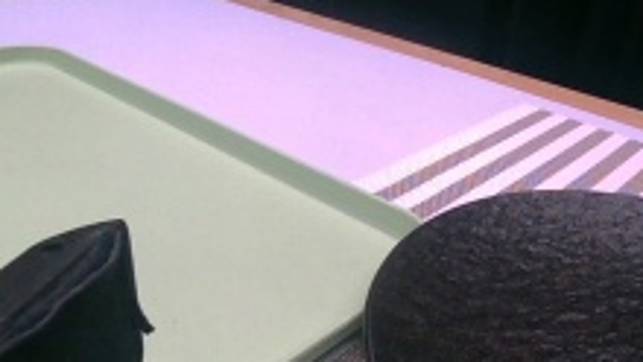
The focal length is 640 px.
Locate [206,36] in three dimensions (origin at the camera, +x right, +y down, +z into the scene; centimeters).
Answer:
(-10.1, -12.8, 58.2)

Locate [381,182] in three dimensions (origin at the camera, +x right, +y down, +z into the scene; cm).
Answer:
(3.3, 0.1, 34.4)

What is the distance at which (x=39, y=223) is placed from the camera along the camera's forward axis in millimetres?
292

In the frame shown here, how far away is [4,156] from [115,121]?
67 millimetres

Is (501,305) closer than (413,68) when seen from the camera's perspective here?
Yes

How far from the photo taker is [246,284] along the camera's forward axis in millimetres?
256

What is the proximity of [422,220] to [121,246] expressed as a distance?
0.209 metres

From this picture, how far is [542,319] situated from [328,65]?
339mm

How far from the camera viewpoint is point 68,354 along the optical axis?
73mm

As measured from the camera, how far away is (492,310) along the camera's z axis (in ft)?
0.741

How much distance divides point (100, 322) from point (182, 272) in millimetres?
186

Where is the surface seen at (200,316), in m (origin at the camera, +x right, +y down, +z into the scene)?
(-0.044, 0.050, 0.237)

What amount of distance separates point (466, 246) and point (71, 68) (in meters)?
0.333

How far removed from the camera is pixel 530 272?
24.7 cm

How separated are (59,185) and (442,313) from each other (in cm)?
20.5

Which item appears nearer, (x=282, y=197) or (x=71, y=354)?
(x=71, y=354)

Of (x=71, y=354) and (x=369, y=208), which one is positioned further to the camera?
(x=369, y=208)

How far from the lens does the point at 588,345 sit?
0.698 ft

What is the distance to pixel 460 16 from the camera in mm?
1607

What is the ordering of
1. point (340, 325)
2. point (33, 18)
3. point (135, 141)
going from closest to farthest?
1. point (340, 325)
2. point (135, 141)
3. point (33, 18)

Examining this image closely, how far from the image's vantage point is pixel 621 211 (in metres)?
0.279

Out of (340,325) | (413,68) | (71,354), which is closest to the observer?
(71,354)

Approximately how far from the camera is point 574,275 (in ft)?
0.813
